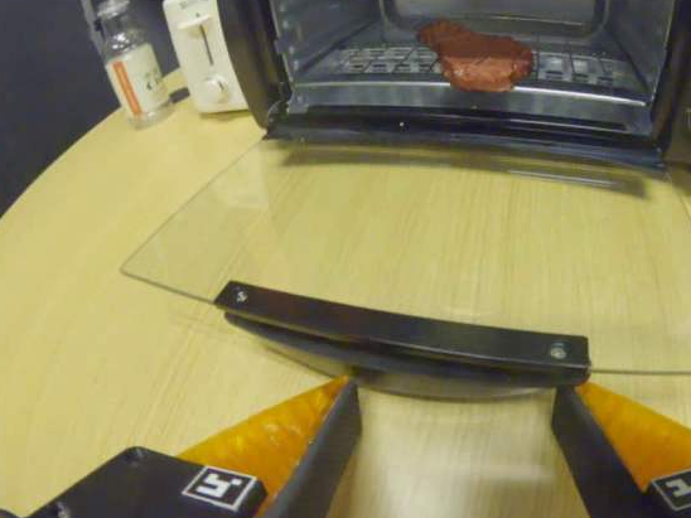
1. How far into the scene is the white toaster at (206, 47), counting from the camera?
33.1cm.
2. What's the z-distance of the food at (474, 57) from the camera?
21.9cm.
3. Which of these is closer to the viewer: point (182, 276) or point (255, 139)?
Point (182, 276).
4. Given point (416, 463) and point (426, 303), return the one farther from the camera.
Point (426, 303).
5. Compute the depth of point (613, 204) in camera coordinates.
18.7cm.
